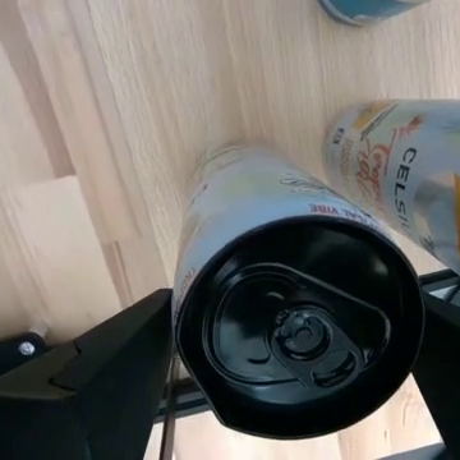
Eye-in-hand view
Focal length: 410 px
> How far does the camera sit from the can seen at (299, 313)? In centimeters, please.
8.9 centimetres
